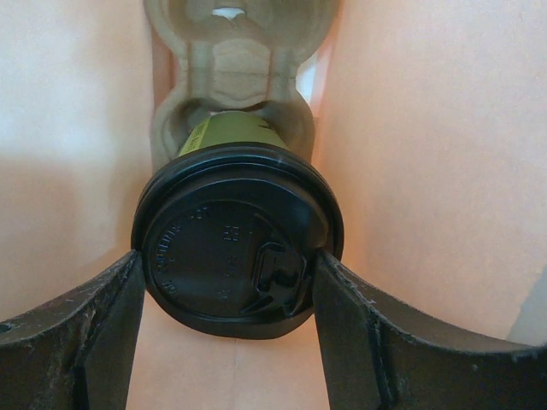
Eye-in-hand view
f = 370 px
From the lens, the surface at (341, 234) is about 147 millimeters away.
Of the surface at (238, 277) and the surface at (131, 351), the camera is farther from the surface at (238, 277).
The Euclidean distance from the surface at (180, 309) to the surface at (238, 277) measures 28 millimeters.
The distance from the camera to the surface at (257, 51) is 213 millimeters.
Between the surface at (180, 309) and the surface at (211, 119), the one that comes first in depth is the surface at (180, 309).
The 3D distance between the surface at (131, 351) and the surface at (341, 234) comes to 87 millimeters.
